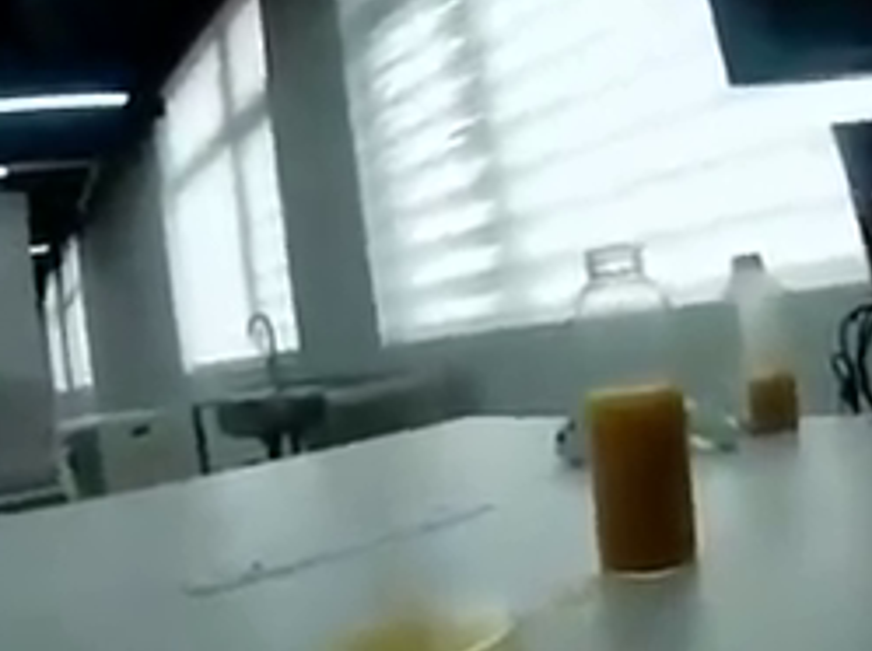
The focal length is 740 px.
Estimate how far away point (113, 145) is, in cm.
484.1
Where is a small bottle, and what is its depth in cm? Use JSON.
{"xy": [625, 316], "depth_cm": 43.9}
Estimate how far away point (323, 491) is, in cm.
90.9
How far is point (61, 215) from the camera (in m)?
5.37
